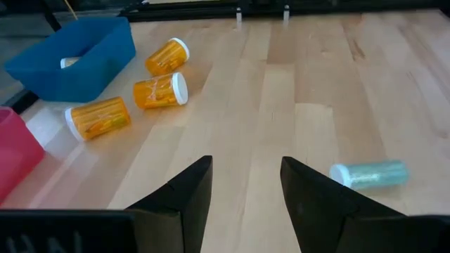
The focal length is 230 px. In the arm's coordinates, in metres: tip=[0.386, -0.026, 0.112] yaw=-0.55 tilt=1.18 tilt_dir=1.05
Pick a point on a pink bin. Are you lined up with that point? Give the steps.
Pink bin: pixel (22, 152)
Spot straight below the gripper: below the picture
Offset right in the picture ≈ -0.266 m
Offset up in the picture ≈ 0.115 m
Picture right, in the arm's axes = (cos(yaw), sin(yaw)) = (cos(-0.55), sin(-0.55)) = (0.853, -0.523)
Picture up, in the arm's axes = (-sin(yaw), cos(yaw)) = (0.523, 0.853)
Move = offset right · picture right + offset up · picture up = -0.266 · (0.853, -0.523) + 0.115 · (0.523, 0.853) = (-0.167, 0.237) m
New position = tip + move = (0.386, -0.026) + (-0.167, 0.237) = (0.219, 0.211) m
Distance to move = √((-0.167)² + 0.237²) = 0.290 m
Lined up (within 0.02 m)? 0.290 ≥ 0.02, so no
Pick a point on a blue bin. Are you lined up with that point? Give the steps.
Blue bin: pixel (108, 53)
Spot straight below the gripper: below the picture
Offset right in the picture ≈ -0.220 m
Offset up in the picture ≈ 0.309 m
Picture right, in the arm's axes = (cos(yaw), sin(yaw)) = (cos(-0.55), sin(-0.55)) = (0.853, -0.523)
Picture up, in the arm's axes = (-sin(yaw), cos(yaw)) = (0.523, 0.853)
Move = offset right · picture right + offset up · picture up = -0.220 · (0.853, -0.523) + 0.309 · (0.523, 0.853) = (-0.026, 0.379) m
New position = tip + move = (0.386, -0.026) + (-0.026, 0.379) = (0.360, 0.353) m
Distance to move = √((-0.026)² + 0.379²) = 0.380 m
Lined up (within 0.02 m)? 0.380 ≥ 0.02, so no
